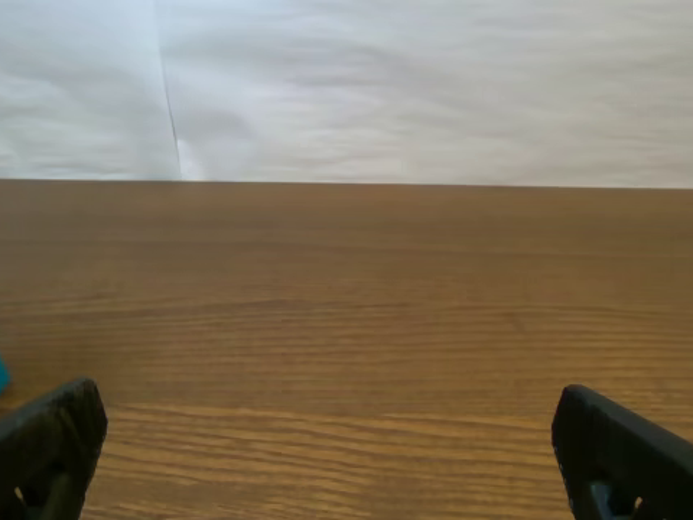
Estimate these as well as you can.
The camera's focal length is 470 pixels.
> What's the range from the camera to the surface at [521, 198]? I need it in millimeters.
605
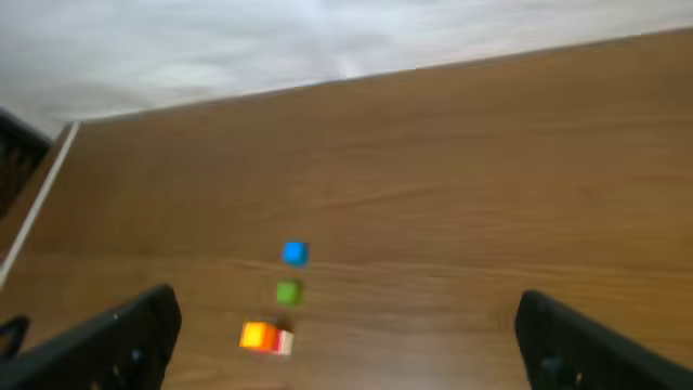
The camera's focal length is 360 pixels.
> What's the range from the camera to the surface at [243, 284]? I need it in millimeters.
537
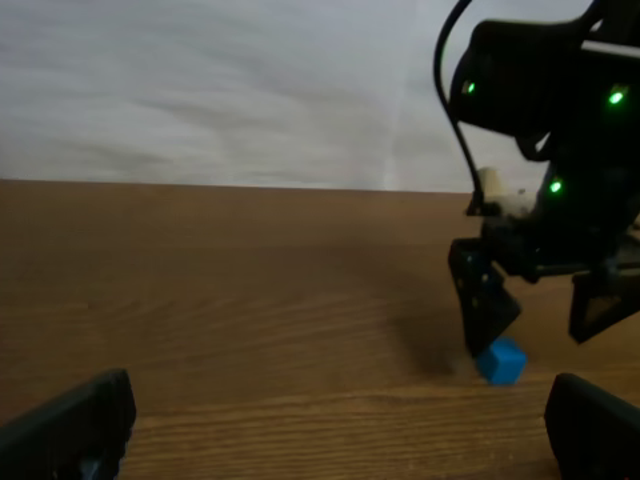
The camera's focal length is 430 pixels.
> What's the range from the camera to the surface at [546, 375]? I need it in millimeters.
362
